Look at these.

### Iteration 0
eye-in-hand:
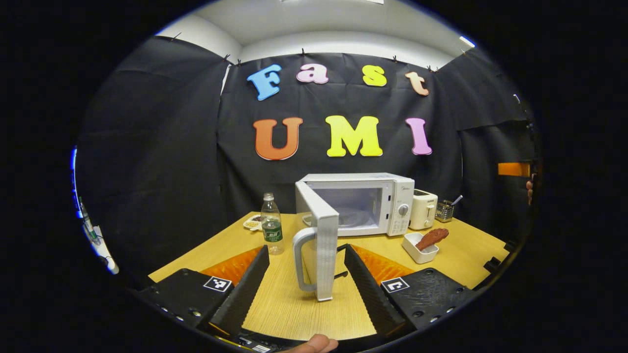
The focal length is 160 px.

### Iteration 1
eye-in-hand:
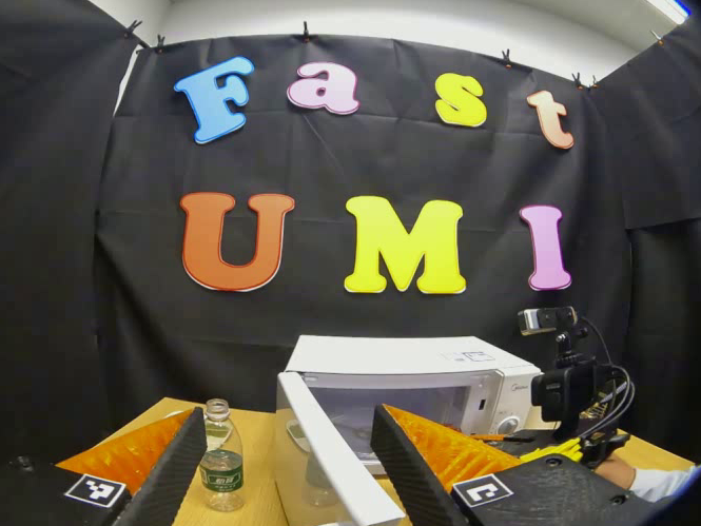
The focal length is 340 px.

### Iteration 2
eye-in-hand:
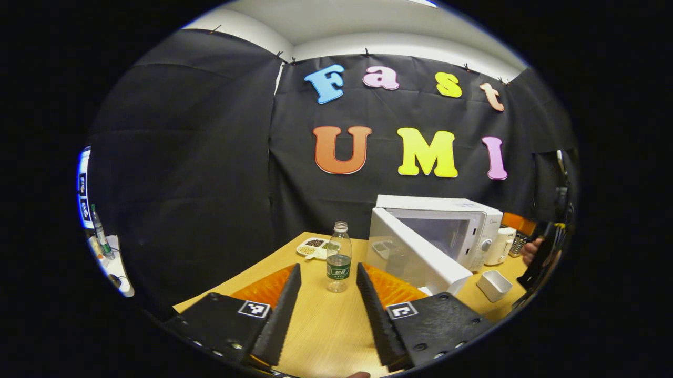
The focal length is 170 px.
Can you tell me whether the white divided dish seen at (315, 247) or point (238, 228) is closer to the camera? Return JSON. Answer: {"answer": "white divided dish seen at (315, 247)"}
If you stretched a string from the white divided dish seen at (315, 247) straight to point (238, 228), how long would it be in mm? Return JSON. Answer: {"answer_mm": 406}
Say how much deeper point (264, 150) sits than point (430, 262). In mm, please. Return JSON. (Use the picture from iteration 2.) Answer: {"answer_mm": 681}
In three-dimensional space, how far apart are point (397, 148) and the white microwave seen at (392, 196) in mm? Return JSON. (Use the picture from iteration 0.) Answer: {"answer_mm": 537}
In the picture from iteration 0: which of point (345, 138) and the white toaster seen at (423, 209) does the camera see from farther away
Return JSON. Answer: {"answer": "point (345, 138)"}
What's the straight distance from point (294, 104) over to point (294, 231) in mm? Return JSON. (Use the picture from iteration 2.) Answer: {"answer_mm": 856}
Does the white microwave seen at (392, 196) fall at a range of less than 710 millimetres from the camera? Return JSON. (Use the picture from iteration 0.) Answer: {"answer": true}
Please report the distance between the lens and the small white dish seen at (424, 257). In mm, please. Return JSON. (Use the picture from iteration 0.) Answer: {"answer_mm": 300}
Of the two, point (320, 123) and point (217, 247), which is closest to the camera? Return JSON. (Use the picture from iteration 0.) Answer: {"answer": "point (217, 247)"}
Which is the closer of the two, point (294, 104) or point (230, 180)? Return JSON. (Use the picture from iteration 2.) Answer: {"answer": "point (230, 180)"}
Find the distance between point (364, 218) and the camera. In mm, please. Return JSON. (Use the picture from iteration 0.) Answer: {"answer_mm": 594}
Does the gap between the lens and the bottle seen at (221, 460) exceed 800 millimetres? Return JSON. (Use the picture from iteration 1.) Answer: {"answer": false}
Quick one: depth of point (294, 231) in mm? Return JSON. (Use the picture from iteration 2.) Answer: {"answer_mm": 909}
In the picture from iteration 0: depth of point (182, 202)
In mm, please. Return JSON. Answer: {"answer_mm": 603}
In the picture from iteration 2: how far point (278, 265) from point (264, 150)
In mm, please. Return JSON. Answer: {"answer_mm": 654}
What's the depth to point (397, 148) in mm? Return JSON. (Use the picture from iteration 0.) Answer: {"answer_mm": 873}
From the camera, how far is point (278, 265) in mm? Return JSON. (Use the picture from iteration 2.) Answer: {"answer_mm": 477}
